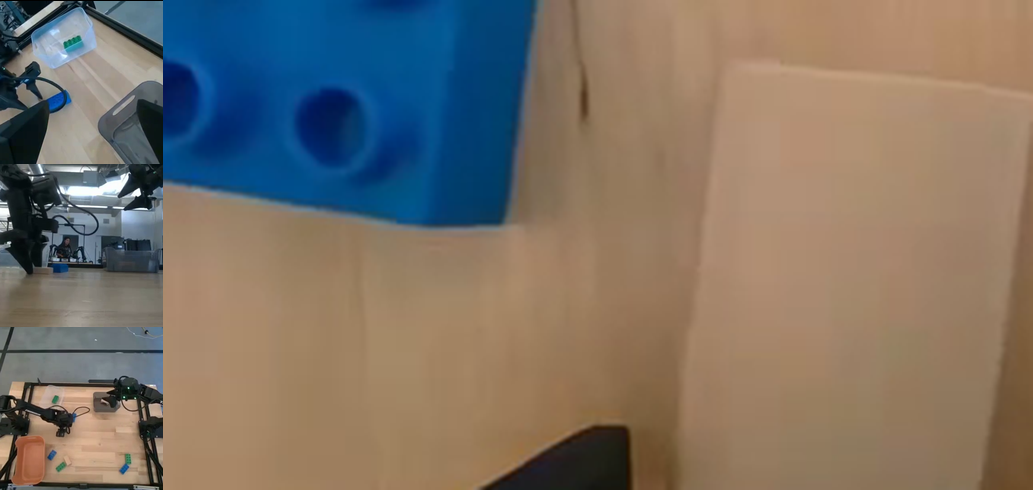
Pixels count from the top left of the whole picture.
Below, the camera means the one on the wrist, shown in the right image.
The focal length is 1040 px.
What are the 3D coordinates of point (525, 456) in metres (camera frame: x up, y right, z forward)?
(-0.023, -0.007, 0.116)

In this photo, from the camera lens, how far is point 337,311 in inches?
4.83

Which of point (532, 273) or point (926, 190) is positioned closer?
point (926, 190)

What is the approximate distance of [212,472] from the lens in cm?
12.7

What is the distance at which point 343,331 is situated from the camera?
122 mm

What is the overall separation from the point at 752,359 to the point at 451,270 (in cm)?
3.8

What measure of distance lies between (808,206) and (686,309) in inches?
0.83

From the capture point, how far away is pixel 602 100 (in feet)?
0.372

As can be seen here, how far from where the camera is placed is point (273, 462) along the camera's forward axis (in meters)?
0.125

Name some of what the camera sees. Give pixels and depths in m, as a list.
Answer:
- tan block [846, 367]: 0.094 m

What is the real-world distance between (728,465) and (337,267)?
0.169 ft

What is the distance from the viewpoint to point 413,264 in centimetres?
12.0

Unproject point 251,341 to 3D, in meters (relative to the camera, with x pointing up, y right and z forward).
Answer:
(-0.011, -0.038, 0.126)

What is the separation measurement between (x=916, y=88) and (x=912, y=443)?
33mm

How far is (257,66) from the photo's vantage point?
0.101 metres

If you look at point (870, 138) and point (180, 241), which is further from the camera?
point (180, 241)

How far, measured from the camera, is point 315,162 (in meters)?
0.098

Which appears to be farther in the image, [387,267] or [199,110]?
[387,267]
